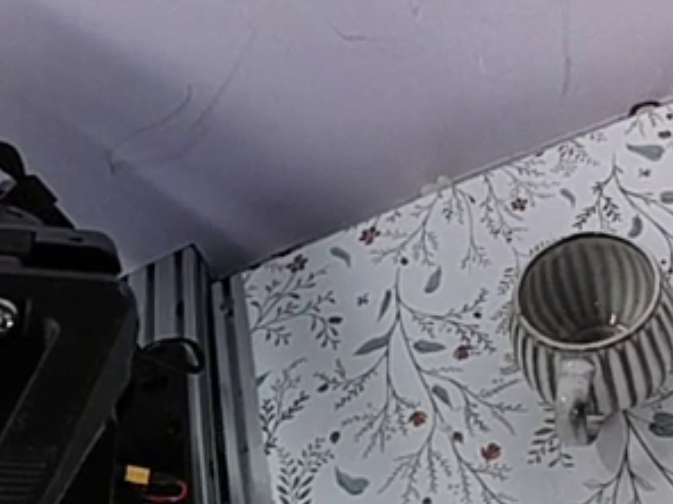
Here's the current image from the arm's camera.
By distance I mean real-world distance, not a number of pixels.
need distance the spot at (x=389, y=35) to the spot at (x=69, y=89)
Roughly is fine.
263 mm.
More than 200 mm between the camera and the spot at (x=67, y=359)?
No.
If you stretched a string from the spot at (x=57, y=462) straight to the spot at (x=414, y=10), how long would it be? Roughly is fine.
565 mm.
Which is further off, the spot at (x=69, y=89) or the spot at (x=139, y=484)?
The spot at (x=69, y=89).
Please compute the straight-line distance between the spot at (x=139, y=484) and the spot at (x=519, y=126). Roughly is fine.
451 mm.
